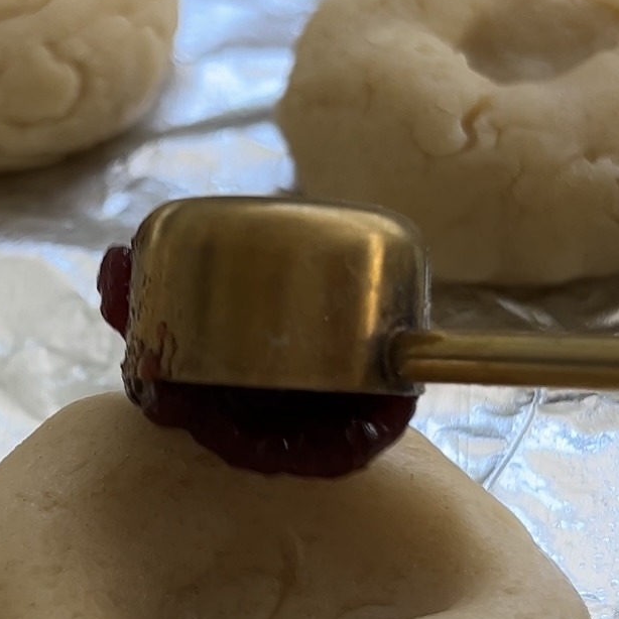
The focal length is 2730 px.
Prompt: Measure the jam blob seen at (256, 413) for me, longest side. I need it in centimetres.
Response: 1.9

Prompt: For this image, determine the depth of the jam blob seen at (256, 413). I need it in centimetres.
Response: 17.3

